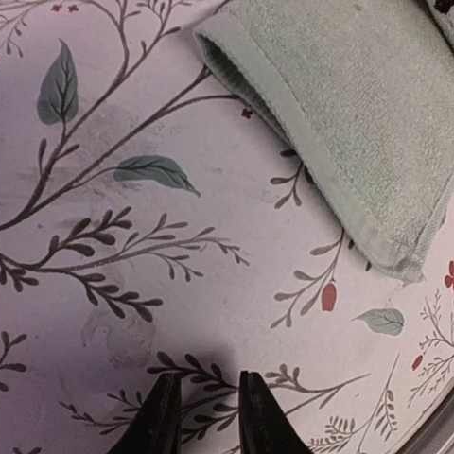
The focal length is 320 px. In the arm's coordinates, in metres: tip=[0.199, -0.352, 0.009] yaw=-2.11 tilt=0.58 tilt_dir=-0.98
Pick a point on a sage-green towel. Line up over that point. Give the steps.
Sage-green towel: at (358, 80)
Going straight down, the gripper lands at: (207, 380)
Error right in the picture ≈ 0.066 m
Error up in the picture ≈ 0.114 m
Picture right, in the arm's axes = (cos(yaw), sin(yaw)) = (cos(-2.11), sin(-2.11)) = (-0.513, -0.858)
Picture up, in the arm's axes = (-sin(yaw), cos(yaw)) = (0.858, -0.513)
Move = error right × picture right + error up × picture up = 0.066 × (-0.513, -0.858) + 0.114 × (0.858, -0.513) = (0.064, -0.115) m
Goal = tip + move = (0.199, -0.352) + (0.064, -0.115) = (0.263, -0.467) m
Distance to move = √(0.064² + (-0.115)²) = 0.132 m
Lined up already (within 0.02 m)? 0.132 ≥ 0.02, so no
